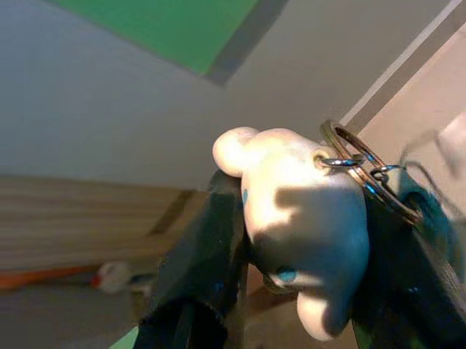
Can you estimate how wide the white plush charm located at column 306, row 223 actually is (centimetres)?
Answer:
2.5cm
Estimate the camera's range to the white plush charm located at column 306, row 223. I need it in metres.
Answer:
0.065m
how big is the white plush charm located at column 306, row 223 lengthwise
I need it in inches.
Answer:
1.8in
